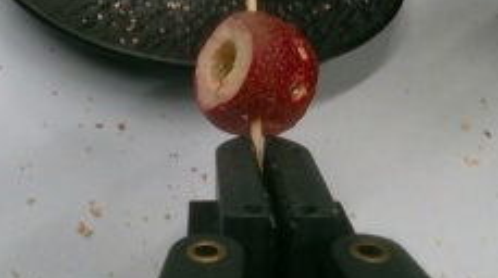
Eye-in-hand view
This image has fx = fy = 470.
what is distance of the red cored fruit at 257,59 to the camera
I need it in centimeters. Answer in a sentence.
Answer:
Relative to the camera, the red cored fruit at 257,59 sits at a depth of 8.8 cm.
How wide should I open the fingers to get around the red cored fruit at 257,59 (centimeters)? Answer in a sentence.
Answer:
The real width of the red cored fruit at 257,59 is roughly 2.5 cm.
